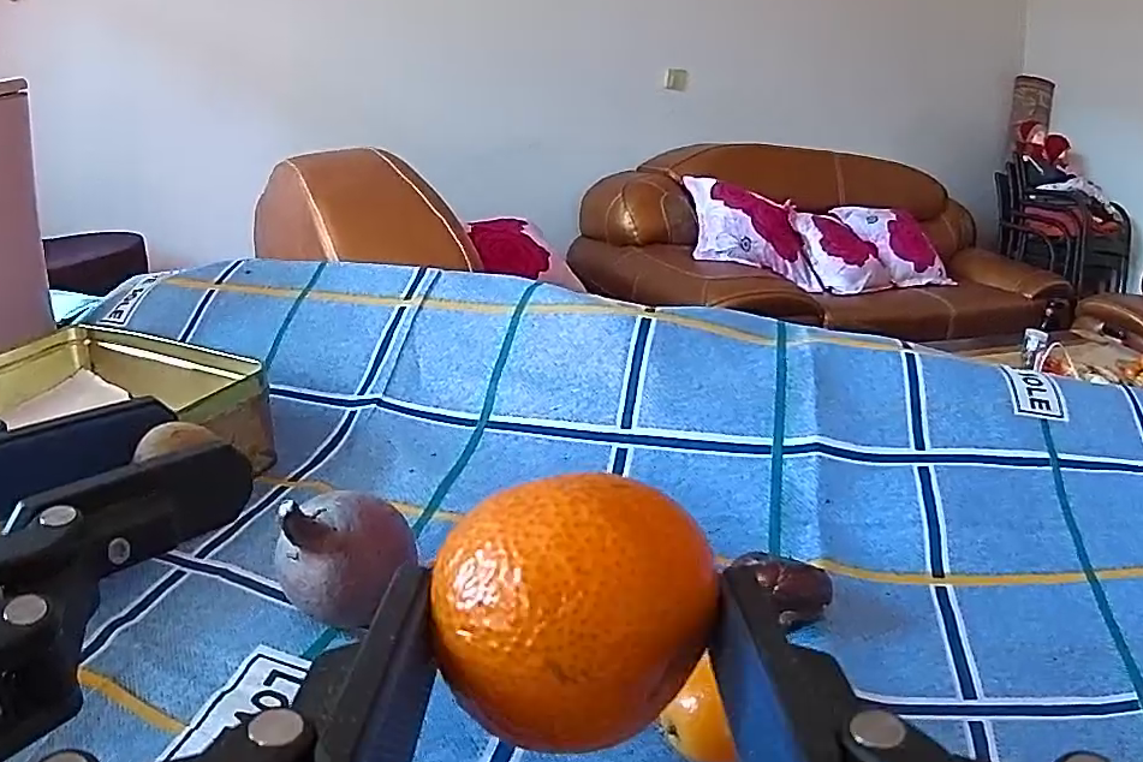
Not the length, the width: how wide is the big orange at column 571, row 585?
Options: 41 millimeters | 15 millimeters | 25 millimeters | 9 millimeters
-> 41 millimeters
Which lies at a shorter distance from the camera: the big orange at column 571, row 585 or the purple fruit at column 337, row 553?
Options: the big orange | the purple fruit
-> the big orange
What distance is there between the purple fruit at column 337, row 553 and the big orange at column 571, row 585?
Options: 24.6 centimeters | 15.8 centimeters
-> 15.8 centimeters
